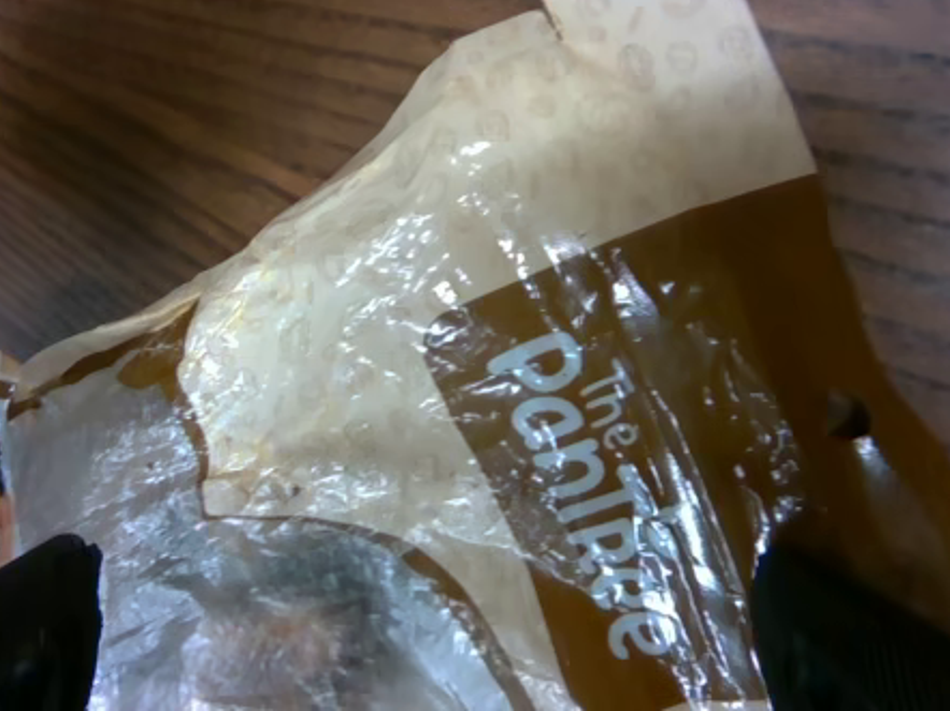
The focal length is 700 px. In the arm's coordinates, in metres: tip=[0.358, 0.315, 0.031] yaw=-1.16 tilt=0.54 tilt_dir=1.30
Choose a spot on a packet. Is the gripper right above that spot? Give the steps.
Packet: pixel (437, 456)
Where the gripper would land: (505, 515)
Error right in the image ~ -0.012 m
Error up in the image ~ 0.010 m
Image right, in the arm's axes = (cos(yaw), sin(yaw)) = (cos(-1.16), sin(-1.16)) = (0.399, -0.917)
Image up, in the arm's axes = (-sin(yaw), cos(yaw)) = (0.917, 0.399)
Move = error right * image right + error up * image up = -0.012 * (0.399, -0.917) + 0.010 * (0.917, 0.399) = (0.004, 0.015) m
New position = tip + move = (0.358, 0.315) + (0.004, 0.015) = (0.362, 0.330) m
Distance to move = sqrt(0.004**2 + 0.015**2) = 0.016 m
Lined up (within 0.02 m)? 0.016 < 0.02, so yes
